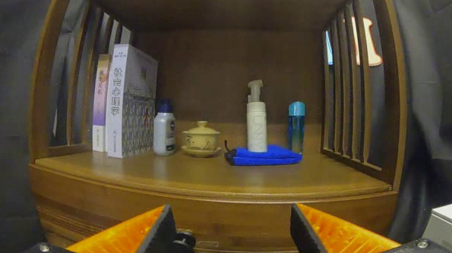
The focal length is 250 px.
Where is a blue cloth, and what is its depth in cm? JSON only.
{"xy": [276, 155], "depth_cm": 45.6}
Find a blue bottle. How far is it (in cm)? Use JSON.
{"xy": [297, 108], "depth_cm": 52.0}
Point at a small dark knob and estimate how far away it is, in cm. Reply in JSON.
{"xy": [182, 245], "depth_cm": 24.3}
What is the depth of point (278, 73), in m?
0.631
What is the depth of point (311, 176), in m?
0.358
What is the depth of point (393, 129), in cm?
27.4
